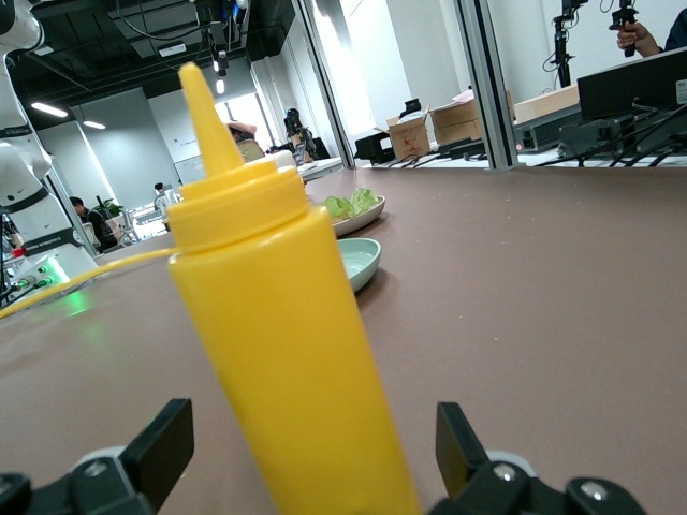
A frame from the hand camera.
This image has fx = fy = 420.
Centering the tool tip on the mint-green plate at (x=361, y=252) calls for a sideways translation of 1.3 inches to the right.
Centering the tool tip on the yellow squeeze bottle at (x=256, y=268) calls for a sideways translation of 0.4 inches to the left.
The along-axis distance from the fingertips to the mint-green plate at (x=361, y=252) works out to 13.5 inches.
